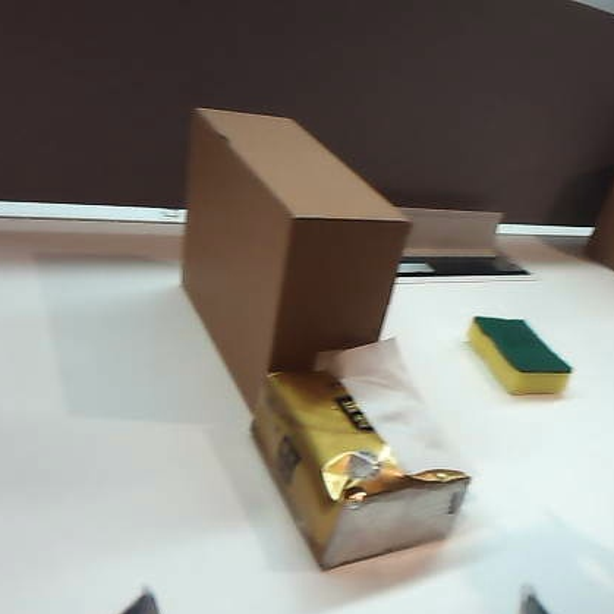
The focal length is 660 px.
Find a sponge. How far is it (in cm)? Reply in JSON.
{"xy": [525, 365], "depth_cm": 65.7}
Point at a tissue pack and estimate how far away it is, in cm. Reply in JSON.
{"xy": [358, 506], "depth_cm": 39.6}
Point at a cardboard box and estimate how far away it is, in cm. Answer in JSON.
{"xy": [293, 245], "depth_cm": 43.6}
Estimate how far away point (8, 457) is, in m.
0.423
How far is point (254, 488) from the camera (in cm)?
45.6
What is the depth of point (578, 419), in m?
0.650
